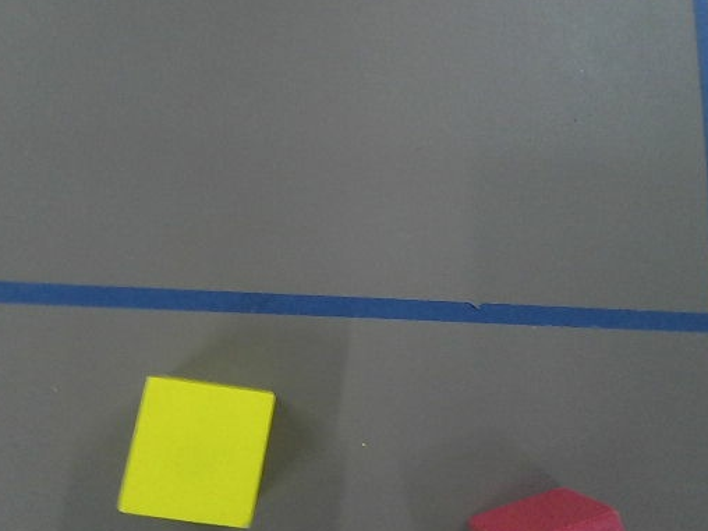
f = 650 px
depth of the spot at pixel (314, 347): 29.9 cm
estimated depth of the spot at pixel (637, 382): 31.9 cm
the spot at pixel (538, 106)–the spot at pixel (314, 347) distance: 16.8 cm
estimated depth of the spot at pixel (177, 251): 29.7 cm
the spot at pixel (204, 285) distance to camera: 29.6 cm
distance camera to the spot at pixel (411, 448): 29.9 cm
range to the spot at pixel (305, 353): 29.8 cm
